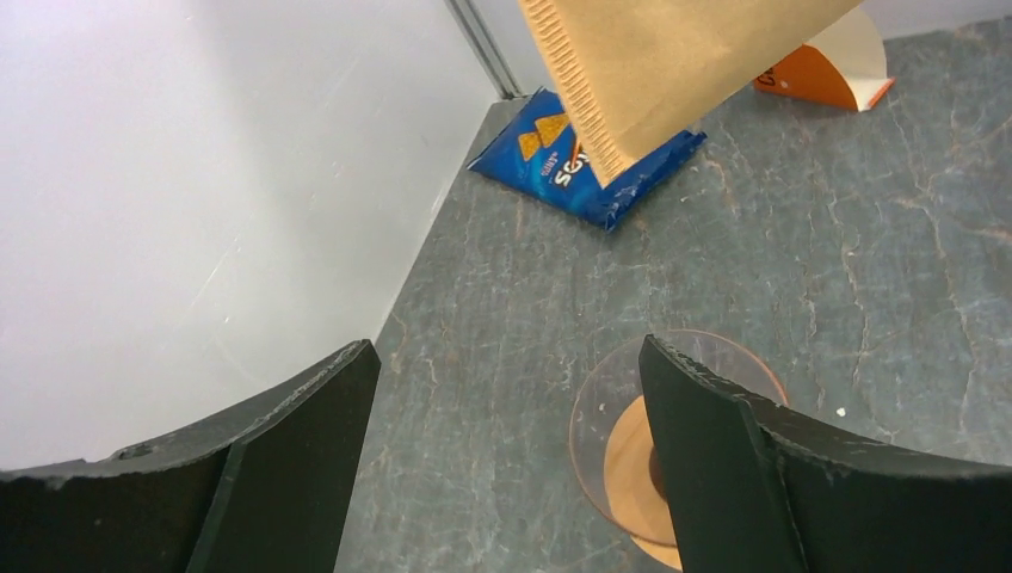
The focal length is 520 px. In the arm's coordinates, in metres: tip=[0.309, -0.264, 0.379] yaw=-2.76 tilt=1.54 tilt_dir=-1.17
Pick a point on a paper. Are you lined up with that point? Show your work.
Paper: pixel (648, 59)
Where the gripper would land if lowered vertically: (734, 555)
Gap right in the image ≈ 0.062 m, ignoring height (the point only appears left of the landing spot because of the viewpoint)
Gap up in the image ≈ 0.046 m
Image right, in the arm's axes = (cos(yaw), sin(yaw)) = (cos(-2.76), sin(-2.76)) = (-0.928, -0.372)
Image up, in the arm's axes = (-sin(yaw), cos(yaw)) = (0.372, -0.928)
Move = gap right × image right + gap up × image up = 0.062 × (-0.928, -0.372) + 0.046 × (0.372, -0.928) = (-0.040, -0.066) m
Goal = tip + move = (0.309, -0.264) + (-0.040, -0.066) = (0.269, -0.330) m
Length of the move = √((-0.040)² + (-0.066)²) = 0.077 m
Lined up (within 0.02 m)? 0.077 ≥ 0.02, so no
